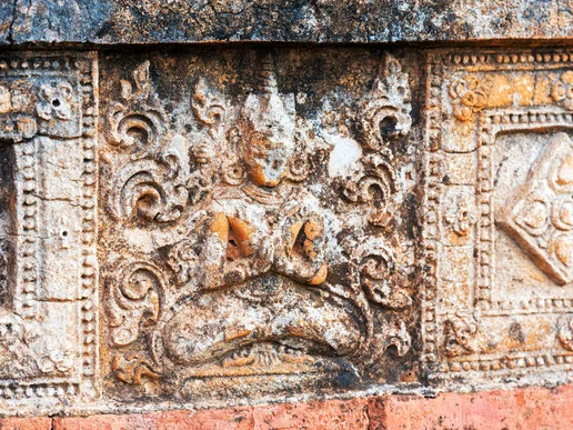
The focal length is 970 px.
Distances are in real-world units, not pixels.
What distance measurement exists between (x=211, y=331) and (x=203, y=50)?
1152 millimetres

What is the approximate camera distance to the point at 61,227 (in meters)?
3.84

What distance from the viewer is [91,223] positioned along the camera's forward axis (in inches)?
153

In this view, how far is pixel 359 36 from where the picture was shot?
3.87m

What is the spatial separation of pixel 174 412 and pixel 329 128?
1.34 metres

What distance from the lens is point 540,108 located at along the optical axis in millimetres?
4223

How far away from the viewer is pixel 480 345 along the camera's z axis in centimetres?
431

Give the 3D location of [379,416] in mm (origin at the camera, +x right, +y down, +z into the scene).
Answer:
(396, 859, 4145)

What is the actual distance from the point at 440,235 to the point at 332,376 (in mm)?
772

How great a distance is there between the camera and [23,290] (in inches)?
152

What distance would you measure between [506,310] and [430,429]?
2.07 feet

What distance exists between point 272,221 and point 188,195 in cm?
37

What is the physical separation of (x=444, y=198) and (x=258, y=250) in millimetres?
848

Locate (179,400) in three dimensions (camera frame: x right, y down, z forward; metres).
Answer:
(-0.45, 0.78, 4.07)

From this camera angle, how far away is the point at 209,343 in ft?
13.2

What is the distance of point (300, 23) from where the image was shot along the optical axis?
383 centimetres

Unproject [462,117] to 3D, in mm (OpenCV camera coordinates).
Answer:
(749, -416, 4129)

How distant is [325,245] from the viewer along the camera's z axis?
4.14 m
